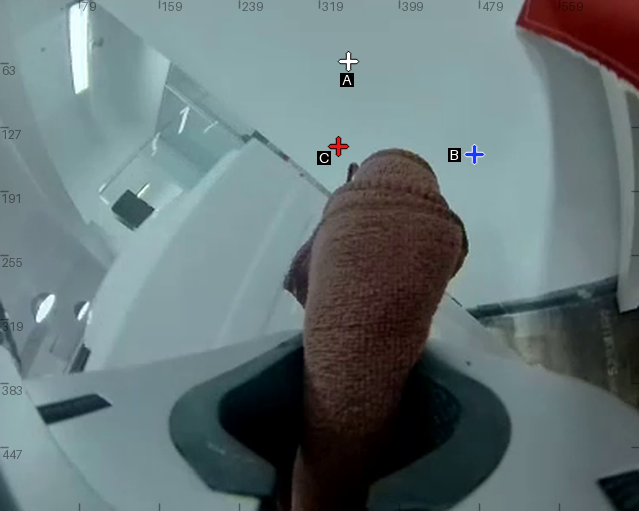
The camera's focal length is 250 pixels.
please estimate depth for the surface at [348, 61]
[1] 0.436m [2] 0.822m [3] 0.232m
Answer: 3
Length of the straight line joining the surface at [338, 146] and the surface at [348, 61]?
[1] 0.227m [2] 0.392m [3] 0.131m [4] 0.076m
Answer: 3
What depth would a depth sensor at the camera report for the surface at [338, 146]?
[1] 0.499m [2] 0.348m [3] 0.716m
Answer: 2
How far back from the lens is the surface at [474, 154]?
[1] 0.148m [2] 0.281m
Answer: 2
